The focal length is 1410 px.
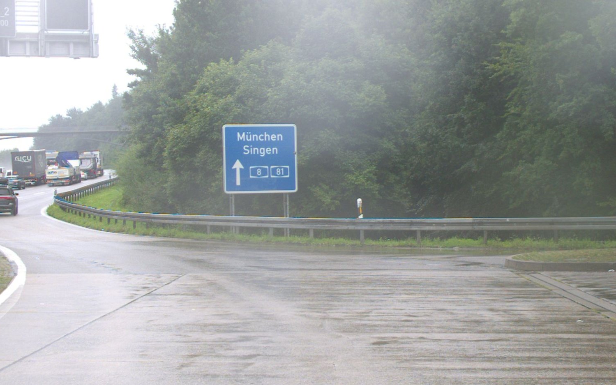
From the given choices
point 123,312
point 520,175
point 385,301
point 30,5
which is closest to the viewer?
point 123,312

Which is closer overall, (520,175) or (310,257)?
(310,257)

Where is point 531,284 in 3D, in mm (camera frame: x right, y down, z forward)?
(3447, 1419, 21770)

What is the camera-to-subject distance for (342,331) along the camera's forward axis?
14657 mm

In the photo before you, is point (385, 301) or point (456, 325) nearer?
point (456, 325)

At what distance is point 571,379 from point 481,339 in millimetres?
2810

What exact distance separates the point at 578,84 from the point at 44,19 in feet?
60.1

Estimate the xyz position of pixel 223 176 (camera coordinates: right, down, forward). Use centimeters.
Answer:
(-316, -58, 5279)

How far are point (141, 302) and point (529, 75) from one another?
40.5 metres

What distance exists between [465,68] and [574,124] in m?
10.4

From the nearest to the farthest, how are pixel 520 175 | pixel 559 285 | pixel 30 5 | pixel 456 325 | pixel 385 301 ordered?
pixel 456 325 → pixel 385 301 → pixel 559 285 → pixel 30 5 → pixel 520 175

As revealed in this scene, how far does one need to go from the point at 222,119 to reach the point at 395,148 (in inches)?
257

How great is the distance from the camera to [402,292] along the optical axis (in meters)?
19.9

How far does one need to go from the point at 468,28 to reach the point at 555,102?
13.8 meters

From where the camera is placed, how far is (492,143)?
190ft

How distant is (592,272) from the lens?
24.5m

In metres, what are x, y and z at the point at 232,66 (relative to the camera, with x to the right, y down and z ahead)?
(-2.90, -4.83, 54.29)

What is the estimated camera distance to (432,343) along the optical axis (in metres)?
13.6

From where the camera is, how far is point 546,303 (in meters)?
18.4

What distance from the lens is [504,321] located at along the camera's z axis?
15846 millimetres

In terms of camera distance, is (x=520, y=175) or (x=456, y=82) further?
(x=456, y=82)

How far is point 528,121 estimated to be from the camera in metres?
57.5

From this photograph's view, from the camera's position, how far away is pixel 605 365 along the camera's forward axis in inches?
471
